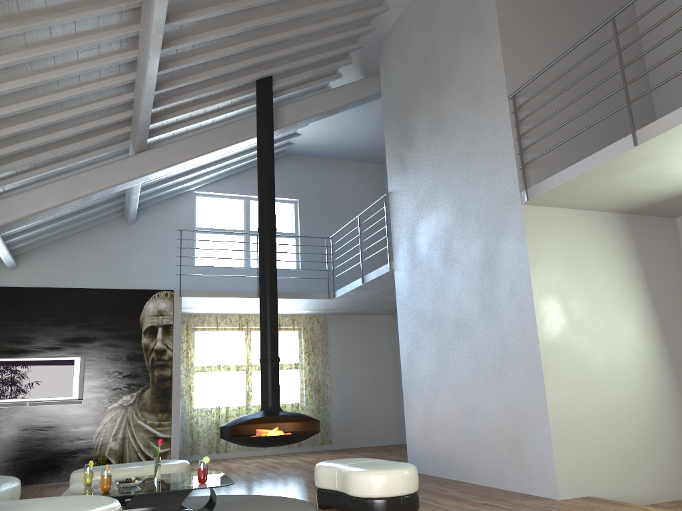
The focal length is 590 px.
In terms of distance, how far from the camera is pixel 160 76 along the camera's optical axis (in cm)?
656

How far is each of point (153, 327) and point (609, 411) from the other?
6.19 metres

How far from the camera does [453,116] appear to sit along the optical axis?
21.2 ft

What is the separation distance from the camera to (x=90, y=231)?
1027cm

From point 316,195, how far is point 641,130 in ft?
27.2

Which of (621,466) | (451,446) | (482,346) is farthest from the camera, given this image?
(451,446)

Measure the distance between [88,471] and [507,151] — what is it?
14.8 feet

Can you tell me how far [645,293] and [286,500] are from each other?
386 centimetres

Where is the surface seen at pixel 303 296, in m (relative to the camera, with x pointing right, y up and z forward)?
(-0.61, -0.67, 9.59)

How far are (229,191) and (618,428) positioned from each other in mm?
8195

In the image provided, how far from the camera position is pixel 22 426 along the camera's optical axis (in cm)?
776

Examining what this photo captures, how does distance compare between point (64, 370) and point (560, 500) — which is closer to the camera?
point (560, 500)

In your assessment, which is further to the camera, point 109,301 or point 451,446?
point 109,301

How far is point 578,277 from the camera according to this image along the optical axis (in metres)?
5.36

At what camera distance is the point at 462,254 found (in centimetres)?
619

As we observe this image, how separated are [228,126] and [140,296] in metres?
2.82

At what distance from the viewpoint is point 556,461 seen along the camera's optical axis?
189 inches

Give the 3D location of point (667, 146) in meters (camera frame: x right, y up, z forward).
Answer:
(2.32, 0.77, 4.20)

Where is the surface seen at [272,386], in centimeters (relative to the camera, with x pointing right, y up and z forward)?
(-80, -154, 690)

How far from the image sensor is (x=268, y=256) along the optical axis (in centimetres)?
727

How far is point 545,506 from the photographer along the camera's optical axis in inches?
177

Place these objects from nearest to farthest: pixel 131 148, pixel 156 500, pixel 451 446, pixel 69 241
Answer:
pixel 156 500, pixel 451 446, pixel 131 148, pixel 69 241

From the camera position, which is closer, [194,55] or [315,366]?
[194,55]
